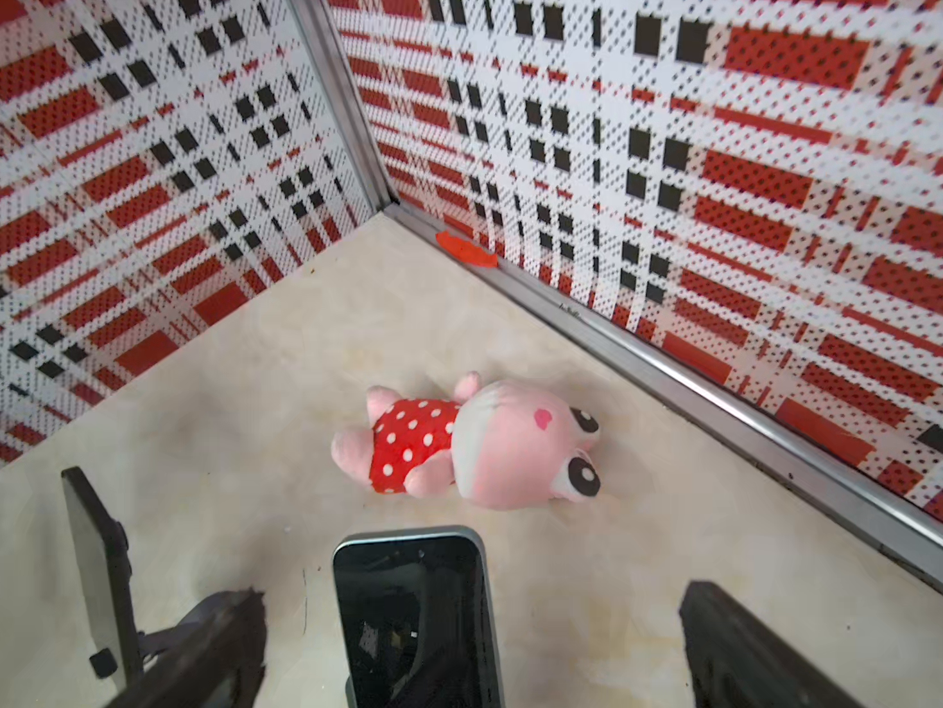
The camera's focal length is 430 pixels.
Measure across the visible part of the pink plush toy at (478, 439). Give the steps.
Actual size ≈ 17.6 cm
Edge pixels: (372, 424), (588, 456)
Size in the image = sqrt((588 - 372)^2 + (456 - 424)^2) = 218 px
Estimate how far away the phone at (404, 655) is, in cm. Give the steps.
Actual size ≈ 7.1 cm
Edge pixels: (349, 663), (495, 643)
Size in the image = sqrt((495 - 349)^2 + (663 - 643)^2) = 147 px
Distance from the camera = focal length * actual size / size in the image = 430 * 7.1 / 147 = 20.8 cm
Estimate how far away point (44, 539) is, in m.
0.435
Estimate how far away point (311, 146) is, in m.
0.612
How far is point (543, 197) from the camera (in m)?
0.455
